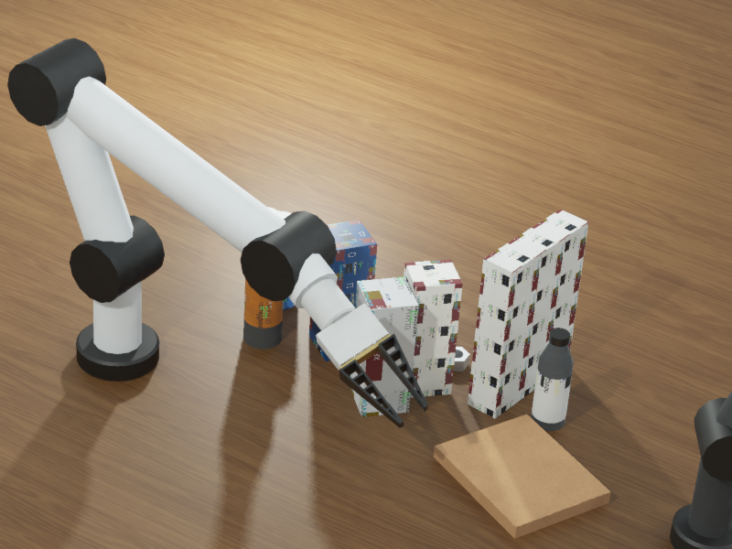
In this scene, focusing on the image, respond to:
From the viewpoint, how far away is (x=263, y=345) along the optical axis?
10.384 ft

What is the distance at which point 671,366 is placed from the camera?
3.20m

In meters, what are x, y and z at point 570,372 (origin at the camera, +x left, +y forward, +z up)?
(-0.300, 2.993, -0.144)

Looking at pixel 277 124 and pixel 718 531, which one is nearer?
pixel 718 531

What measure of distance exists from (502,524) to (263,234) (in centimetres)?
53.0

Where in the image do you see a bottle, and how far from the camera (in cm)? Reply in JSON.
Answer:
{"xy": [553, 382], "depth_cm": 298.8}

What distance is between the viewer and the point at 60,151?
293.7 centimetres

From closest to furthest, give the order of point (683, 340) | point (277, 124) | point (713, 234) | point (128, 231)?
point (128, 231), point (683, 340), point (713, 234), point (277, 124)

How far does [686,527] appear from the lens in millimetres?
2816

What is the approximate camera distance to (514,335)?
117.92 inches

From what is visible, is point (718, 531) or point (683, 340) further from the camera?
point (683, 340)

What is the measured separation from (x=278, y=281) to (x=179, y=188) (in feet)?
0.63

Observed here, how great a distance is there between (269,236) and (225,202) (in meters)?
0.08

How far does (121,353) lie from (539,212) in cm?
86.1

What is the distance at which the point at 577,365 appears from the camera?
10.446 ft

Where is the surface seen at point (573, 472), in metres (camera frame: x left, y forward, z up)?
(-0.297, 2.923, -0.284)

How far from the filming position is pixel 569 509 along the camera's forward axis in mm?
2860

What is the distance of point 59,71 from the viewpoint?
9.441 feet
